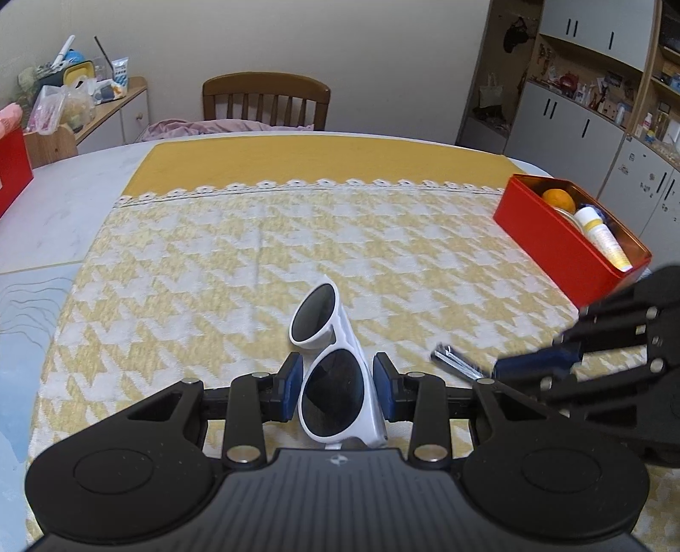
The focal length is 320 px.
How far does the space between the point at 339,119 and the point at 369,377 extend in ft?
3.918

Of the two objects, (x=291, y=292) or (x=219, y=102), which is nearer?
(x=291, y=292)

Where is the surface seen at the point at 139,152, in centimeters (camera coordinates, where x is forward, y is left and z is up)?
(40.0, 31.0, 19.4)

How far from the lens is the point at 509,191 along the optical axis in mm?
330

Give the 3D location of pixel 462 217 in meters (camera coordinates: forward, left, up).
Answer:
(0.352, -0.143, 0.069)

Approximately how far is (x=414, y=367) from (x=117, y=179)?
1.358 ft

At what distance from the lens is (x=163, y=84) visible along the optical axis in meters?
0.826

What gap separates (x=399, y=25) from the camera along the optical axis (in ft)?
2.957

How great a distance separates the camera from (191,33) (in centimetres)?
73.7

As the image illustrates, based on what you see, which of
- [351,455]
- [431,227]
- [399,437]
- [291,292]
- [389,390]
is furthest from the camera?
[431,227]

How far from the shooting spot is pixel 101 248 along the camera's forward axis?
0.237 m

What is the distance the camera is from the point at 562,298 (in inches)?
10.70

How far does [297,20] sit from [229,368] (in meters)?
1.122

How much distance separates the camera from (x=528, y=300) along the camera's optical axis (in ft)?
0.858

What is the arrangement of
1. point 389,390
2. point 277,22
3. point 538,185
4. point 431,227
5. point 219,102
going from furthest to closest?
1. point 219,102
2. point 277,22
3. point 538,185
4. point 431,227
5. point 389,390

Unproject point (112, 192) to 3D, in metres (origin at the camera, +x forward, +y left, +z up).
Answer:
(0.311, 0.279, 0.105)

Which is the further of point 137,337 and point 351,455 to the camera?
point 137,337

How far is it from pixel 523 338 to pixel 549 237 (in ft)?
0.437

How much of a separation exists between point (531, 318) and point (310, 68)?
108.8cm

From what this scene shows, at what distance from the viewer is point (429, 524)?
0.039m

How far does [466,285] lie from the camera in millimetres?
265

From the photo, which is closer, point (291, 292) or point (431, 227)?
point (291, 292)

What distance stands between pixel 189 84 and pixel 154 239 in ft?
3.072
